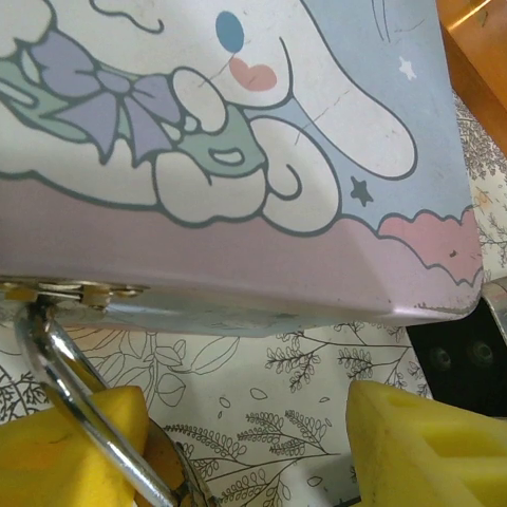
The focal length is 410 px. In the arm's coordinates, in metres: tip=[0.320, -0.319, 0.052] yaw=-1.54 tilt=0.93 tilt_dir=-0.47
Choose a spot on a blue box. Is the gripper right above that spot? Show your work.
Blue box: at (244, 248)
Where the gripper would land: (176, 402)
Gap right in the picture ≈ -0.023 m (measured in the arm's xy plane; from this camera angle, the point appears right of the landing spot)
Gap up in the picture ≈ 0.022 m
Picture right, in the arm's axes = (cos(yaw), sin(yaw)) = (cos(-1.54), sin(-1.54)) = (0.031, -1.000)
Picture up, in the arm's axes = (-sin(yaw), cos(yaw)) = (1.000, 0.031)
Move = gap right · picture right + gap up · picture up = -0.023 · (0.031, -1.000) + 0.022 · (1.000, 0.031) = (0.021, 0.024) m
Goal = tip + move = (0.320, -0.319) + (0.021, 0.024) = (0.341, -0.295) m
Length of the move = √(0.021² + 0.024²) = 0.032 m
Lined up (within 0.02 m)? 0.032 ≥ 0.02, so no
